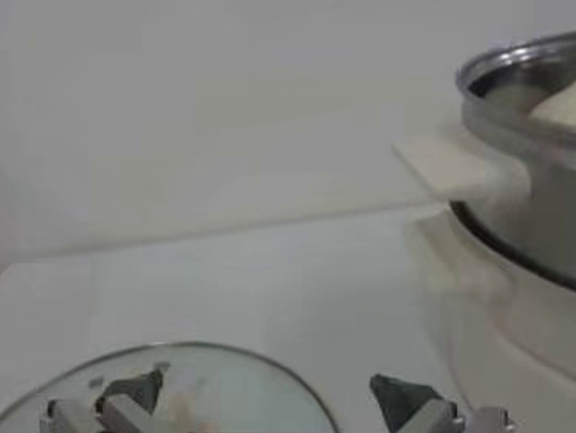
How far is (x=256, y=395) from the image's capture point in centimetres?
40.5

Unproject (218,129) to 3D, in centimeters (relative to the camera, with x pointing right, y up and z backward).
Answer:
(-7.9, 9.6, -61.3)

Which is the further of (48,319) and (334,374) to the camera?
(48,319)

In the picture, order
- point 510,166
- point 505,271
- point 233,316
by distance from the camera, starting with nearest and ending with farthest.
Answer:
1. point 510,166
2. point 505,271
3. point 233,316

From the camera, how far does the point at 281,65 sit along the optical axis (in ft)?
1.938

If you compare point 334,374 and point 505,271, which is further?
point 334,374

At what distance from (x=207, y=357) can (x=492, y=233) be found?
250 millimetres

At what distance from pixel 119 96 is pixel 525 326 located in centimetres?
46.3

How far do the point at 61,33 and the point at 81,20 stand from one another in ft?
0.083

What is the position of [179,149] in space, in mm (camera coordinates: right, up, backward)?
(-125, 76, -617)

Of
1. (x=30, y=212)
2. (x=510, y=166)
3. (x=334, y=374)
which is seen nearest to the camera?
(x=510, y=166)

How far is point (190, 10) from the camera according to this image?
55.8cm

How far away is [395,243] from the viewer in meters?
0.591

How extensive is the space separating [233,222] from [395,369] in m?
0.300

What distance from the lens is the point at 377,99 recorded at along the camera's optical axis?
61.7cm

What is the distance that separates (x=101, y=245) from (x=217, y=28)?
0.289 metres

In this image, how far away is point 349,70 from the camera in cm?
59.9

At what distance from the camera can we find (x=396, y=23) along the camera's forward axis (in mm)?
585

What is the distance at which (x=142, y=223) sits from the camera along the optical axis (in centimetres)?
65.0

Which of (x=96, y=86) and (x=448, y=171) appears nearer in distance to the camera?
(x=448, y=171)

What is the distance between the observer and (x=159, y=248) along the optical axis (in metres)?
0.624

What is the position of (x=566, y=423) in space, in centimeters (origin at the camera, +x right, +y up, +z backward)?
(15.0, -11.2, -29.5)

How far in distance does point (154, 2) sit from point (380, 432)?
0.452m
